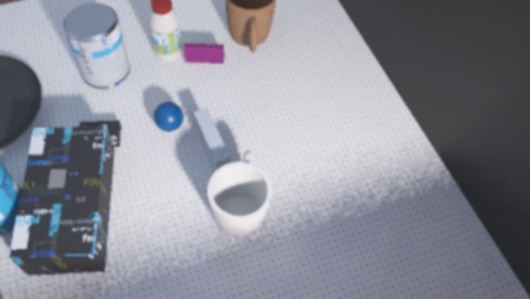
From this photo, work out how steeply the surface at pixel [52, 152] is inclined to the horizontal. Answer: roughly 0°
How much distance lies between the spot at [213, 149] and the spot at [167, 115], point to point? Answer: roughly 8.6 centimetres
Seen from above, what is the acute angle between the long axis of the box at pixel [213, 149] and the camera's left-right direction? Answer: roughly 66°
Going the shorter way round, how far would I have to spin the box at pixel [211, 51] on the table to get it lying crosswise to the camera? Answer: roughly 1°
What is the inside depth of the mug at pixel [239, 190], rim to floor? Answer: roughly 6.9 centimetres
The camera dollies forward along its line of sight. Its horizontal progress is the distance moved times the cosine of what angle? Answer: roughly 58°
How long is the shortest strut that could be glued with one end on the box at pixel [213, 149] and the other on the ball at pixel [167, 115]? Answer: roughly 1.7 centimetres
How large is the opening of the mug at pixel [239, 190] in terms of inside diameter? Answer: roughly 6.6 centimetres
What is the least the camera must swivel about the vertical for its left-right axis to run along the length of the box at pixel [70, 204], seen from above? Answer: roughly 85°
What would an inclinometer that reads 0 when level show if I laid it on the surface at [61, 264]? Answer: roughly 90°
